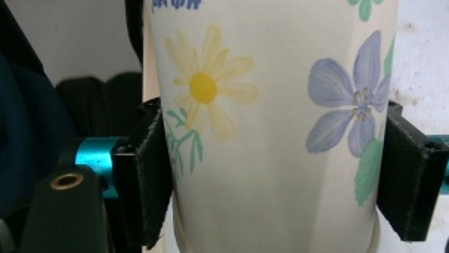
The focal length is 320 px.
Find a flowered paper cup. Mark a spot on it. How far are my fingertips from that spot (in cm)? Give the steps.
Where the fingertips would meet: pixel (265, 160), depth ≈ 11.2 cm
Flowered paper cup: pixel (273, 28), depth ≈ 6.7 cm
Ahead = object depth - fingertip depth = 6.7 - 11.2 = -4.5 cm
Right of the fingertips ≈ -0.2 cm
Down from the fingertips ≈ -3.1 cm
Total distance = sqrt(ahead^2 + right^2 + down^2) = sqrt((-4.5)^2 + (-0.2)^2 + (-3.1)^2) = 5.5 cm
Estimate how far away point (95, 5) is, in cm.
120.7
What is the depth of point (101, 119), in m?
0.35
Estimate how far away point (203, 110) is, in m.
0.08
